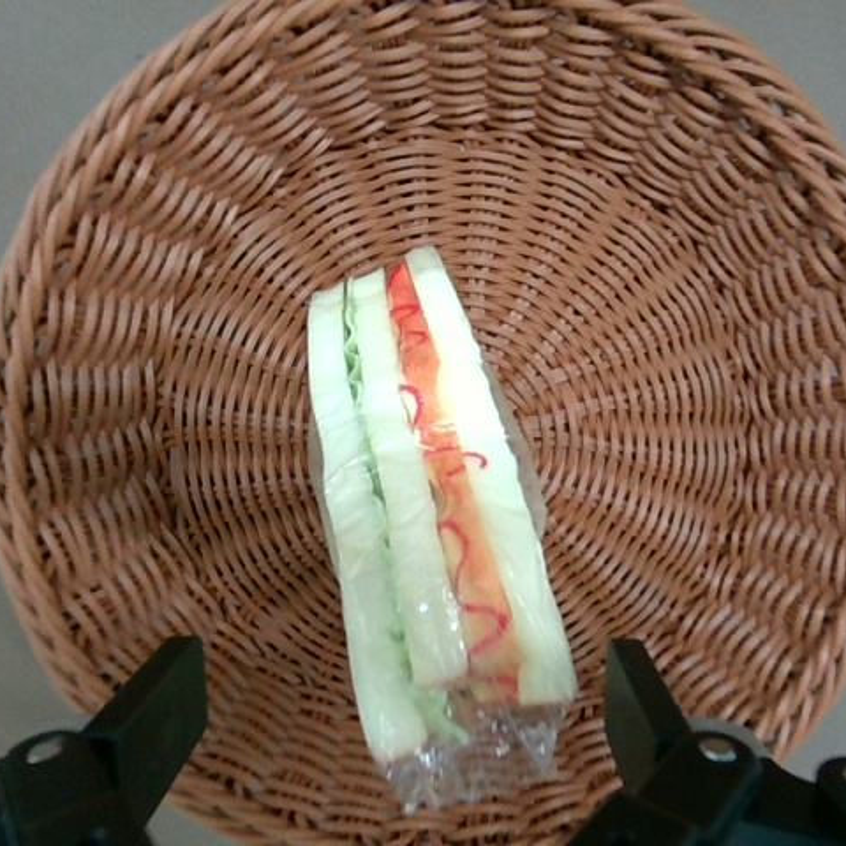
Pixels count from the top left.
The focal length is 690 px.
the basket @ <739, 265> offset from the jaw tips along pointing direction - 0.094 m
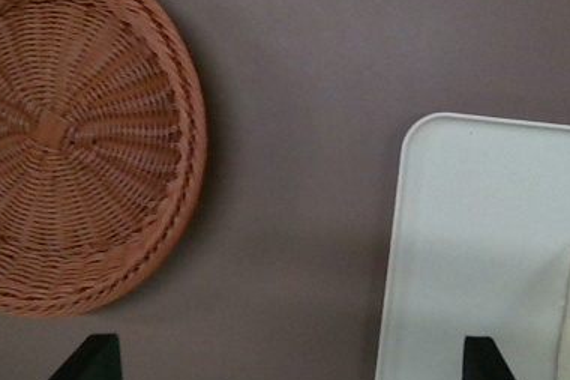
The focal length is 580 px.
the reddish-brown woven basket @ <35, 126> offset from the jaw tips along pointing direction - 0.338 m
